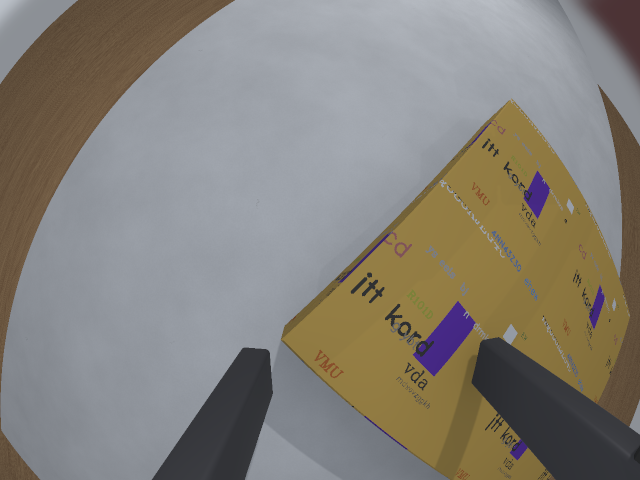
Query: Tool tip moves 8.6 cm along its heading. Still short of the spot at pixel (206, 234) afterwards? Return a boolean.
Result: False
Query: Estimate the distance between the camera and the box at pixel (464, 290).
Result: 9.8 cm.
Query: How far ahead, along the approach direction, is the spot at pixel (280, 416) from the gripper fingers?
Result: 2.1 cm.
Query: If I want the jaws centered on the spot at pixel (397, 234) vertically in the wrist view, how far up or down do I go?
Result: Up: 5.3 cm.
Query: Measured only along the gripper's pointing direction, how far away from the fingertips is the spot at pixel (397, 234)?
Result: 1.1 cm.
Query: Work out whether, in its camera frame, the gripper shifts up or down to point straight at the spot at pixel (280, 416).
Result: Down.
